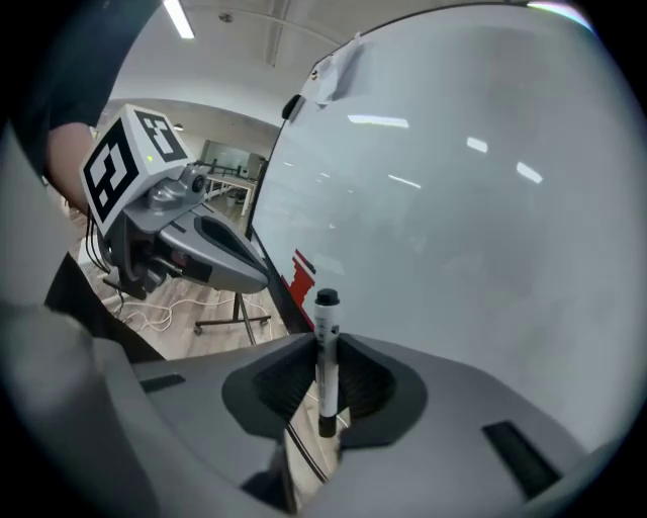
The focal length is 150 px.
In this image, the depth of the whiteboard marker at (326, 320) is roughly 99 mm.
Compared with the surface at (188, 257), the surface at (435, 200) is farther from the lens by 58 mm.
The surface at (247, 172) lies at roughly 4425 mm from the camera.
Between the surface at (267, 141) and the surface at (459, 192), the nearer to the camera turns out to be the surface at (459, 192).
